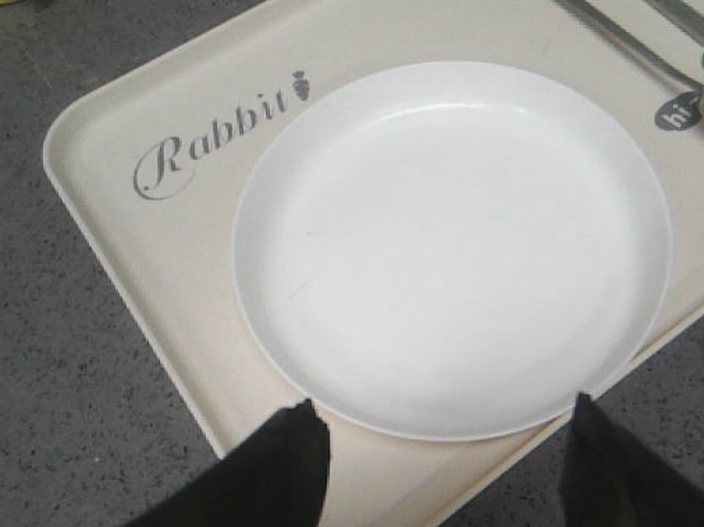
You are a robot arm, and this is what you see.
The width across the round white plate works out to 7.2 inches.
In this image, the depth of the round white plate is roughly 12.0 inches.
